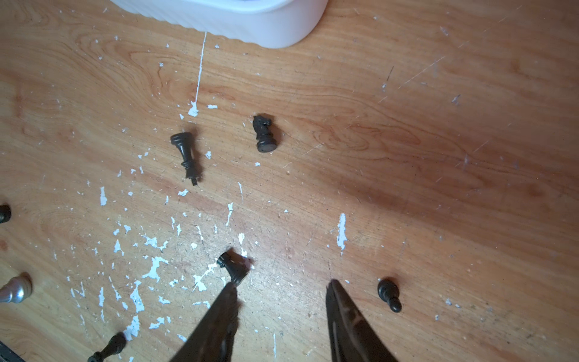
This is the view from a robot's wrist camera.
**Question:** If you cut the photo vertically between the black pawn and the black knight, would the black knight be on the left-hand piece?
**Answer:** Yes

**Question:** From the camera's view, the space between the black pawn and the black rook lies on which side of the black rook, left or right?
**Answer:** Right

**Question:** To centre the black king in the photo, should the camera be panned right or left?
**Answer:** Left

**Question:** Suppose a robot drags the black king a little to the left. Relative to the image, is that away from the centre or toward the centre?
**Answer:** Away from the centre

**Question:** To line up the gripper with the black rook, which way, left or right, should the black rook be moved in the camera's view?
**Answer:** Right

